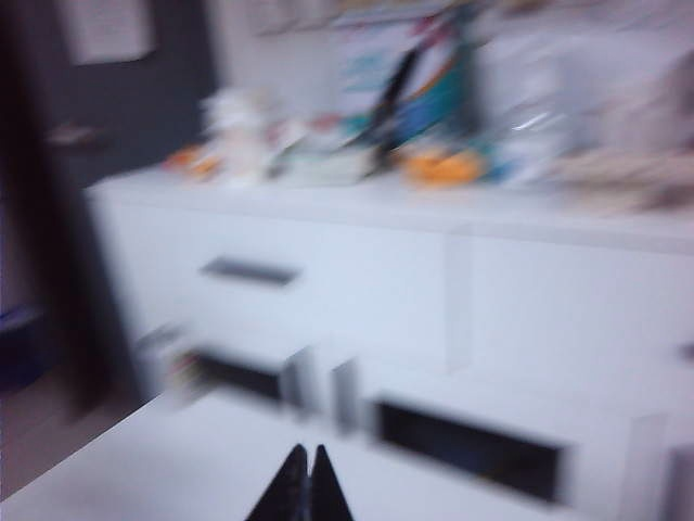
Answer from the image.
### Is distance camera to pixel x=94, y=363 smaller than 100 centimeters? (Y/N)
N

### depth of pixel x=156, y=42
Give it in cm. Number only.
139.7

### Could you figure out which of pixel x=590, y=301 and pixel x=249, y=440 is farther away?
pixel x=249, y=440

